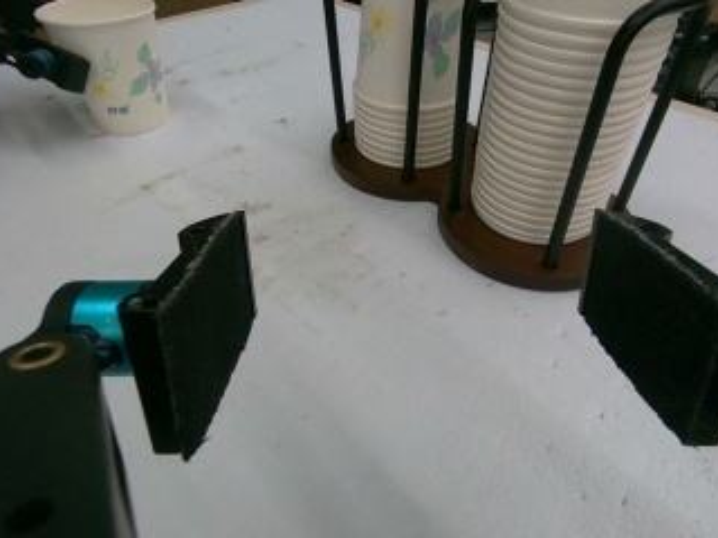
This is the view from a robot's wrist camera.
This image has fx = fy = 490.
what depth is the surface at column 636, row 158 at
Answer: 9.4 inches
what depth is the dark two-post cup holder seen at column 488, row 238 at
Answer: 9.8 inches
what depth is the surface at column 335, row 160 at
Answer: 12.4 inches
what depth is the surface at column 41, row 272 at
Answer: 10.0 inches
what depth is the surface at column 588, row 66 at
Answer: 7.2 inches
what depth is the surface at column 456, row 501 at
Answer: 6.5 inches
